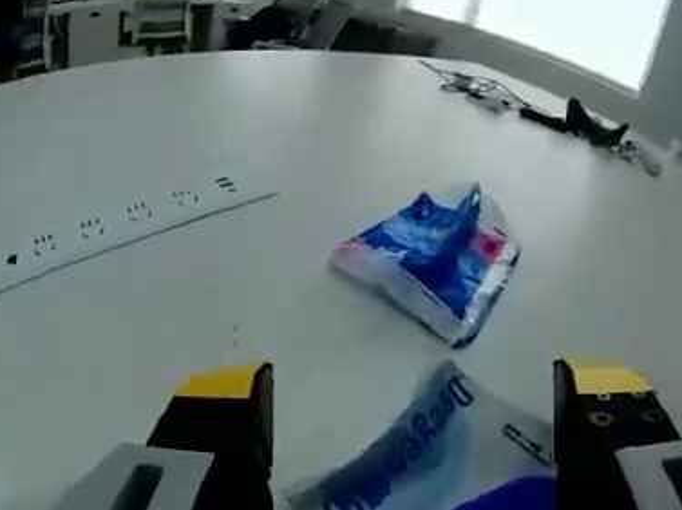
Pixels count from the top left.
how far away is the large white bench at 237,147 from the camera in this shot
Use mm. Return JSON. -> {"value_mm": 387}
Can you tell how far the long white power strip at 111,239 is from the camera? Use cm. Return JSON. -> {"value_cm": 24.1}
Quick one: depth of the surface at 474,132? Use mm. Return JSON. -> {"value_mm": 586}
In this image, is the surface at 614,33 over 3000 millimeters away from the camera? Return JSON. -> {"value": false}
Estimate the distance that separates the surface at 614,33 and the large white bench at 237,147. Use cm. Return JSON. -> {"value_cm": 211.4}
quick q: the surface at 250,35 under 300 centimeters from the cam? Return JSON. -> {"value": true}
